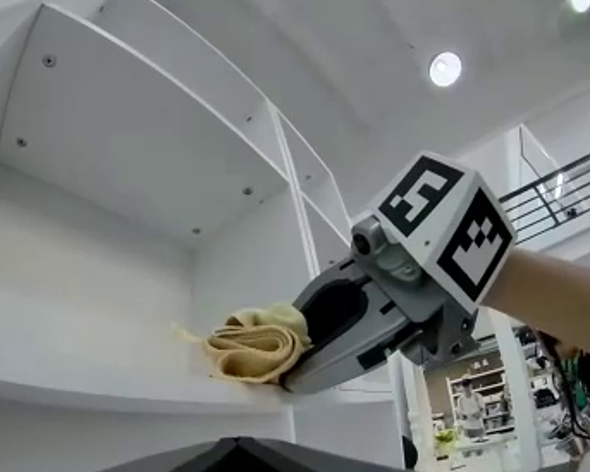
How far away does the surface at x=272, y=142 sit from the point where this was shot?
roughly 51.0 cm
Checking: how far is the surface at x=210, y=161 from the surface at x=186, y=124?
roughly 6.3 cm
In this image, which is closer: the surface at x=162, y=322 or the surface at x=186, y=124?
the surface at x=186, y=124
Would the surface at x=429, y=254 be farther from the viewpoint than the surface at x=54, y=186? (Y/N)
N
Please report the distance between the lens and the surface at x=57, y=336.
roughly 21.3 cm
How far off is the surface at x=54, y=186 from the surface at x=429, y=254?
roughly 47.4 cm
